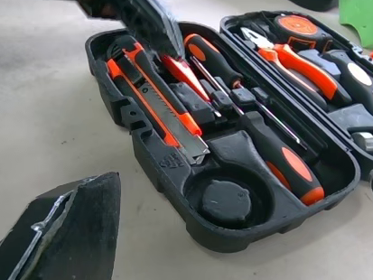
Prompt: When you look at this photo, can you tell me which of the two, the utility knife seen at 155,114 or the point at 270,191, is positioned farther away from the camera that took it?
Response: utility knife seen at 155,114

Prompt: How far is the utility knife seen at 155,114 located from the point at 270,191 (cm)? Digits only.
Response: 10.8

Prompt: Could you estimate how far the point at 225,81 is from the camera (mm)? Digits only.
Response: 324

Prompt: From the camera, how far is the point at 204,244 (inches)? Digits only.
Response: 8.6

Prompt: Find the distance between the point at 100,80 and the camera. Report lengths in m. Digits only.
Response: 0.298

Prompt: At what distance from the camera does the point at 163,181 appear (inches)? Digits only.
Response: 9.1

